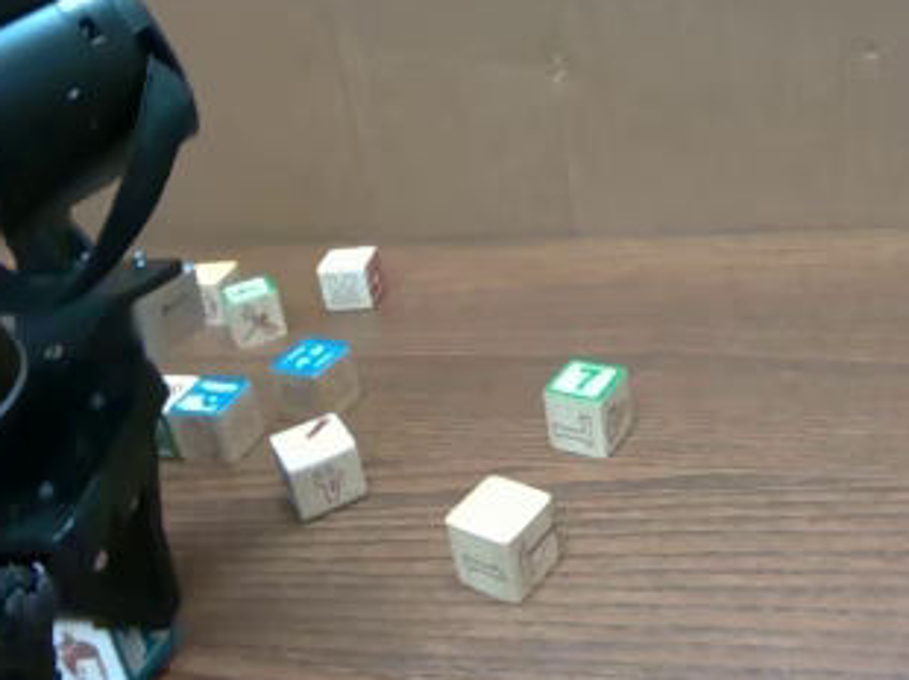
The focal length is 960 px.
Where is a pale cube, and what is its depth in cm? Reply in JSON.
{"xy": [499, 526], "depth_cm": 34.5}
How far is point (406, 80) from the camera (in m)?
0.64
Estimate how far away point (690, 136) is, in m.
0.60
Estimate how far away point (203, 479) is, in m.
0.45
